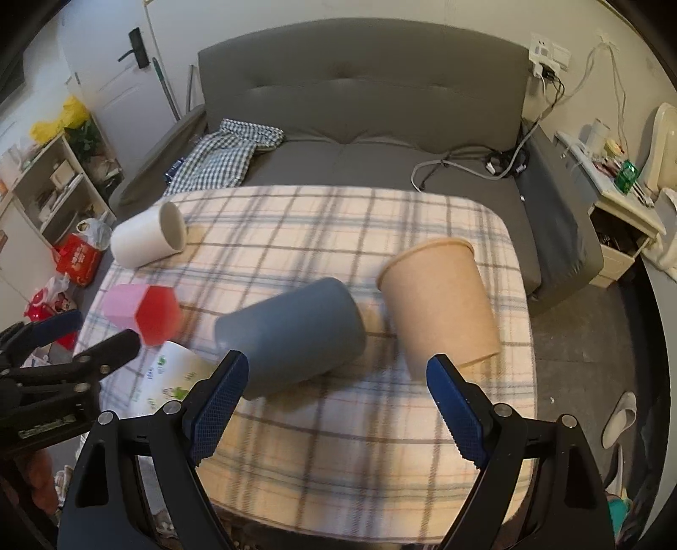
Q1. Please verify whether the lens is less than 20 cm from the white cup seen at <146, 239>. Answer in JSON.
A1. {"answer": false}

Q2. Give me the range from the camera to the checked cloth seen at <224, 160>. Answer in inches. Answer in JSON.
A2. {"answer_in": 27.1}

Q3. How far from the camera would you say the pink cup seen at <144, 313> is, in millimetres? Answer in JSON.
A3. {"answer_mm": 197}

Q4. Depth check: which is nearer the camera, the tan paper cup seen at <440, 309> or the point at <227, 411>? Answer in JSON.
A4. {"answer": "point at <227, 411>"}

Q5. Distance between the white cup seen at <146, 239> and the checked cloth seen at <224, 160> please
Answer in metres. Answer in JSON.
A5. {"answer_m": 0.554}

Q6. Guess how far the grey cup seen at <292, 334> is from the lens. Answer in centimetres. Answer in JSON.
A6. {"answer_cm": 16.9}

